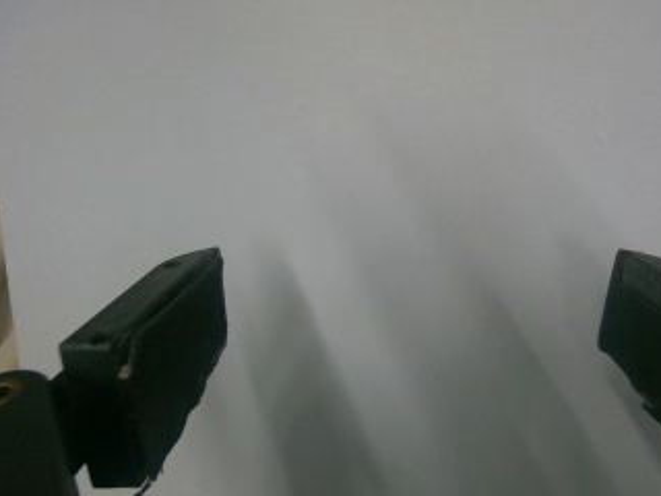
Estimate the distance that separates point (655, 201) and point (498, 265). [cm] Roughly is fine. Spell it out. five centimetres
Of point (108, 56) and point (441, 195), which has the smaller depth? point (441, 195)
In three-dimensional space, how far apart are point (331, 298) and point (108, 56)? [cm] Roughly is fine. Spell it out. fourteen centimetres
